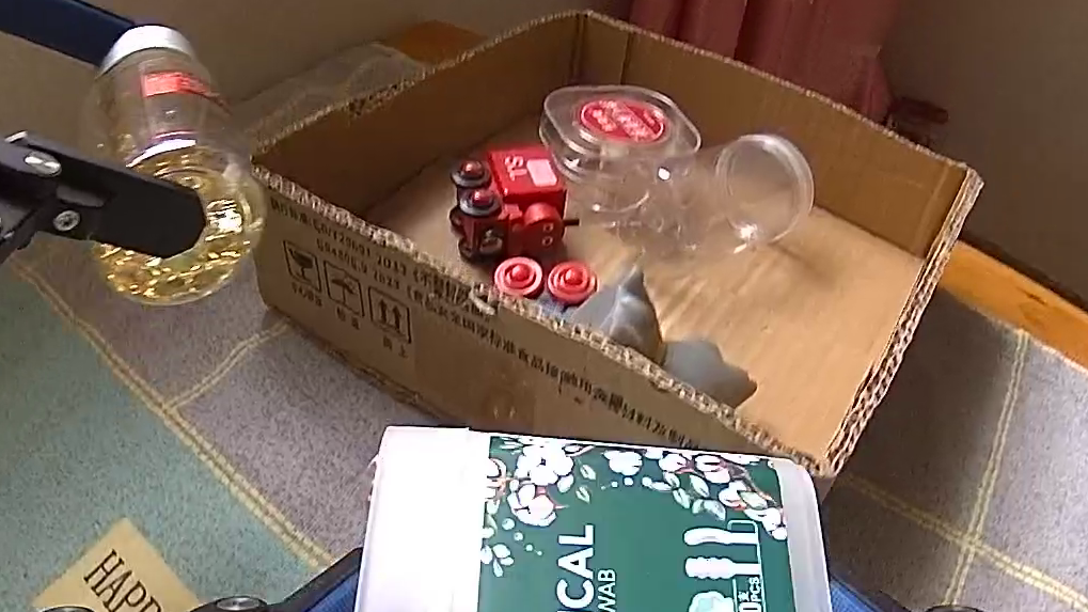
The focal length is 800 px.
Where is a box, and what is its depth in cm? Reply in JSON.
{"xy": [361, 264], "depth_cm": 27.4}
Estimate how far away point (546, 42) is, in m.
0.426
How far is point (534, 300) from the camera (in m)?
0.308
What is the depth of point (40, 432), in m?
0.277
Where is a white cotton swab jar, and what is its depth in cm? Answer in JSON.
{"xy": [574, 611], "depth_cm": 11.4}
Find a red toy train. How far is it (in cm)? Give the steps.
Pixel: (509, 197)
Edge pixels: (455, 206), (565, 199)
Span in the image = √((565 − 455)² + (206 − 199)²) = 110 px
True span ≈ 4.9 cm
Depth = focal length × true span ÷ span in the image = 800 × 4.9 ÷ 110 = 35.6 cm
